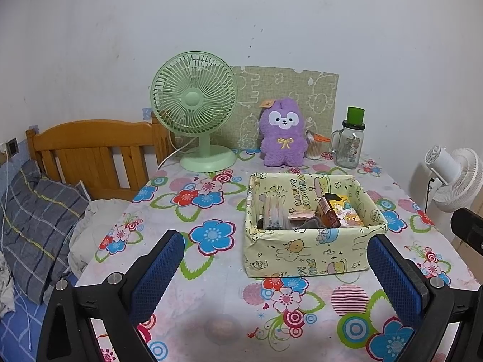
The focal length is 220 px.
Query: will need to grip the purple plush toy, how wide is it
Use cm. Leave out the unit.
Result: 12.5
Query: What distance separates the wooden headboard from the camera (cm)? Leave out the unit.
Result: 67.6
Query: How far are the wooden headboard seen at column 93, row 148 and the green desk fan seen at column 195, row 109 from each other (cm)? Leave out the unit.
Result: 59.5
Query: Not the pixel distance, the real one: how far is the purple plush toy seen at column 282, row 133 from the green lid seen at column 355, row 115 (cm)? Leave out the unit.
Result: 22.3
